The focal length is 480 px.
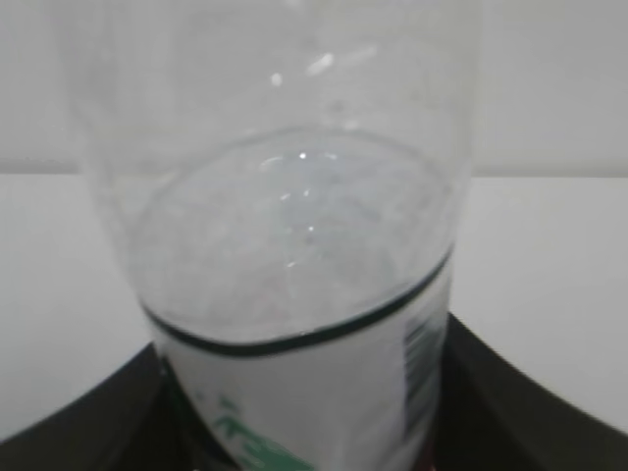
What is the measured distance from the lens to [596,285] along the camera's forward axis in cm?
29.7

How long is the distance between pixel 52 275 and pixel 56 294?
24mm

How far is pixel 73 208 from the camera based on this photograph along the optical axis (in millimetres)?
413

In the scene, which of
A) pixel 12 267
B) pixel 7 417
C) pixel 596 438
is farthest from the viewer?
pixel 12 267

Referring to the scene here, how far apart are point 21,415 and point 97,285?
98 millimetres

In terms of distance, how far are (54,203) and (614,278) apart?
432 millimetres

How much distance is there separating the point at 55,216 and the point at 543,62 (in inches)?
15.97

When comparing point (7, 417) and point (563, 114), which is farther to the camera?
point (563, 114)

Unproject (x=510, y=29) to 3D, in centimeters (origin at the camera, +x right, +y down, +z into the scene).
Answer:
(14.1, -13.6, 35.1)

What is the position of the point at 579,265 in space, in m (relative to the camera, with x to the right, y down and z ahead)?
(0.169, 0.031, 0.313)

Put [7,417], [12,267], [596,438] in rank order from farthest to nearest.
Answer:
1. [12,267]
2. [7,417]
3. [596,438]

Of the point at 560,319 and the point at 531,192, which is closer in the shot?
the point at 560,319

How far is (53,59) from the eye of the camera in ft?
1.303

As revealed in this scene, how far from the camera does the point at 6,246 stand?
1.223 feet

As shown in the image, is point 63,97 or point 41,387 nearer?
point 41,387

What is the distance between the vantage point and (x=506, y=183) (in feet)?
1.318

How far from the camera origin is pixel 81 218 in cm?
40.0

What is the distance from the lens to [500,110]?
0.388m

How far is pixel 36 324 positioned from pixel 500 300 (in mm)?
287

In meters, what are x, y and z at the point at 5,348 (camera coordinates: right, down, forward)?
(-0.184, 0.078, 0.288)

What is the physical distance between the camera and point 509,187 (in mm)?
396

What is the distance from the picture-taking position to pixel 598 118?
0.385 m

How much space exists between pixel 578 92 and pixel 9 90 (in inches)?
18.47
